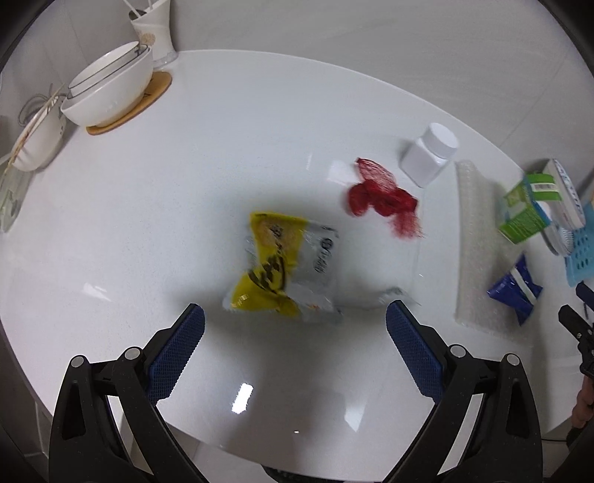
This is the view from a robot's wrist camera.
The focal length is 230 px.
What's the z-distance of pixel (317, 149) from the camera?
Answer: 23.3 cm
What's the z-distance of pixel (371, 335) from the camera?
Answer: 16.8 cm
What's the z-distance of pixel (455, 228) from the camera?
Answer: 21.1 cm
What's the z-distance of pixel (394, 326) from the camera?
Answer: 10.1 cm
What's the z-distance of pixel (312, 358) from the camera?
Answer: 15.9 cm
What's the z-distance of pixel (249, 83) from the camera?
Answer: 28.0 cm
